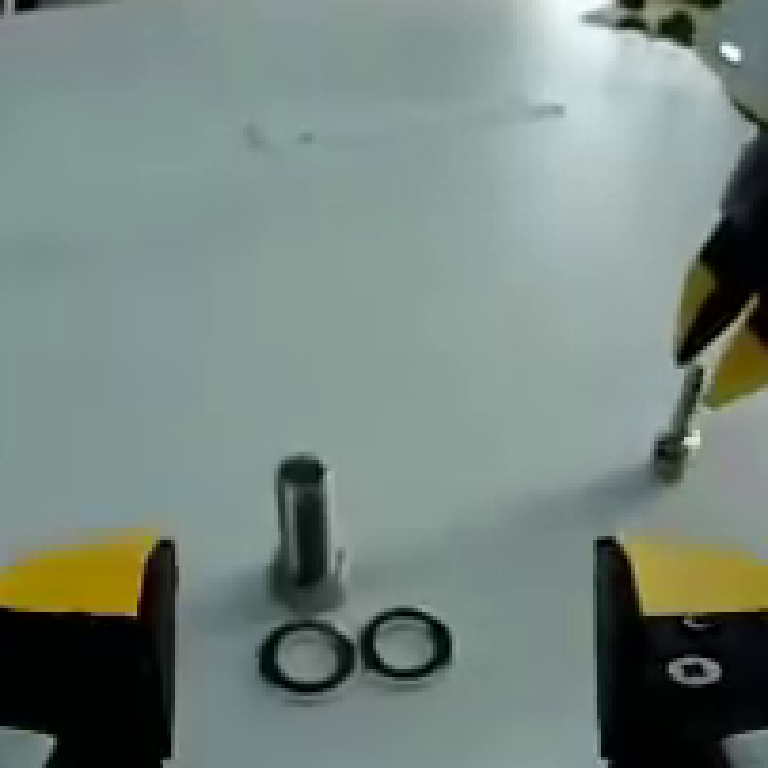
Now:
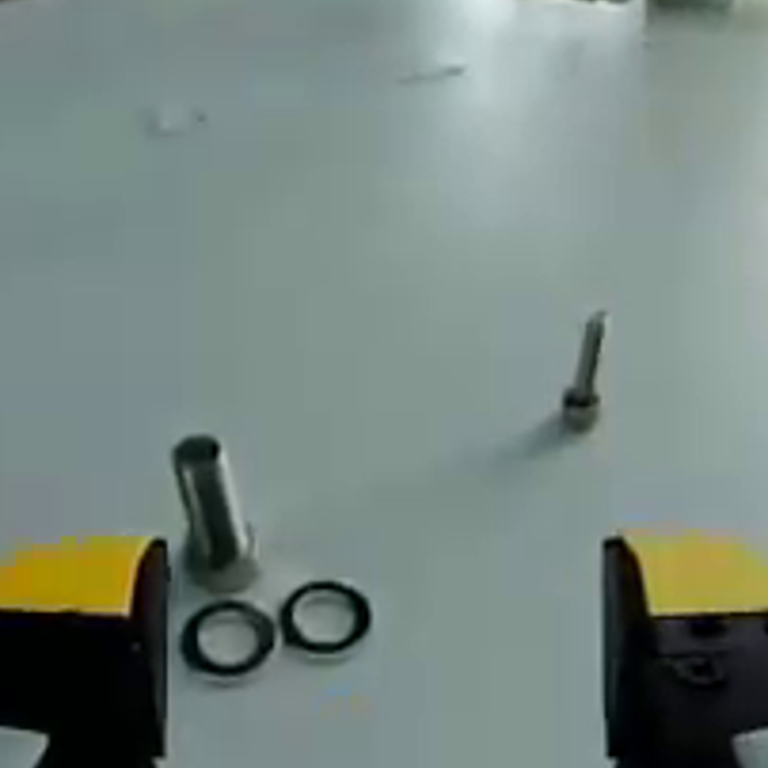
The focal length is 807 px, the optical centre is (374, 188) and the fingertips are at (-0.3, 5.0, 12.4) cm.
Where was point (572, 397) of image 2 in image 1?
[663, 444]
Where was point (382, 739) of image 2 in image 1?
out of view
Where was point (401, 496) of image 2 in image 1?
[487, 529]
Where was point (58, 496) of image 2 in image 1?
[126, 493]
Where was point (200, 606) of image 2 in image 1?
[281, 624]
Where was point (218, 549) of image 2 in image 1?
[307, 569]
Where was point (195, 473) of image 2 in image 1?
[297, 493]
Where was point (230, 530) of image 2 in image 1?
[322, 552]
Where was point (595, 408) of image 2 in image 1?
[684, 457]
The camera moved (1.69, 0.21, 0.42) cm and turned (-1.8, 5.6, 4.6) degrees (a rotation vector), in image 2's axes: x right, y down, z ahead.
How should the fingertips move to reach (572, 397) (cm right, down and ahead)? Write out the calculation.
In image 1: (663, 444)
Lens distortion: too large to triangulate
Depth by eye ~ 35.7 cm
Right of the camera ~ 9.2 cm
Down from the camera ~ 9.7 cm
From the fingertips = (right, down, depth) - fingertips = (9.2, 9.7, 35.7) - (-0.3, 5.0, 12.4) = (9.5, 4.7, 23.3) cm
Between the fingers? no
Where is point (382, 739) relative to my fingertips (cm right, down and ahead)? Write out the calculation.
In image 1: out of view, so can't triangulate
Depth by eye ~ 22.7 cm
Right of the camera ~ 0.3 cm
Down from the camera ~ 18.7 cm
From the fingertips = (right, down, depth) - fingertips = (0.3, 18.7, 22.7) - (-0.3, 5.0, 12.4) = (0.6, 13.7, 10.3) cm
Between the fingers? no
